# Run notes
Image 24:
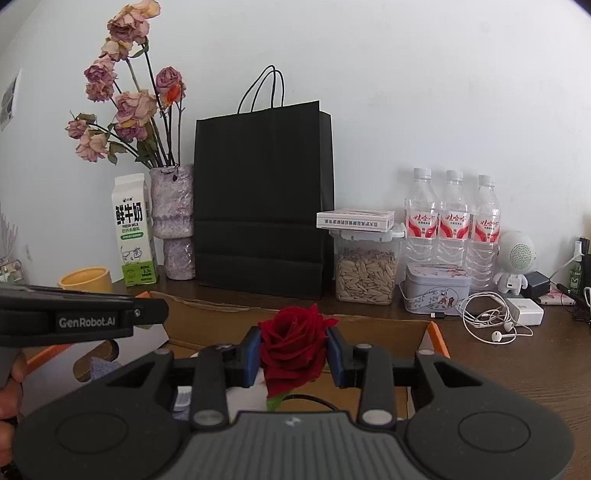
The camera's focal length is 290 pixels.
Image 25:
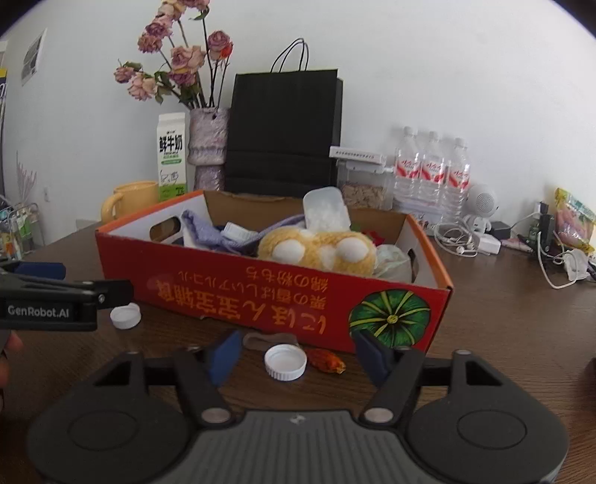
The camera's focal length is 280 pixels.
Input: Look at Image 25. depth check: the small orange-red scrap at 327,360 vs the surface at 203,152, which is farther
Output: the surface at 203,152
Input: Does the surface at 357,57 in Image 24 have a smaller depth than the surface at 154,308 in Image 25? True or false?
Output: false
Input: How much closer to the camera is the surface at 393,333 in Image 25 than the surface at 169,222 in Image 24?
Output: 344 mm
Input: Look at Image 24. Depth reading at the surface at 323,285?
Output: 480 mm
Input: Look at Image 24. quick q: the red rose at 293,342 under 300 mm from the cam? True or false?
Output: true
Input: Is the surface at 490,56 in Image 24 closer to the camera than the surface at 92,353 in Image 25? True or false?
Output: false
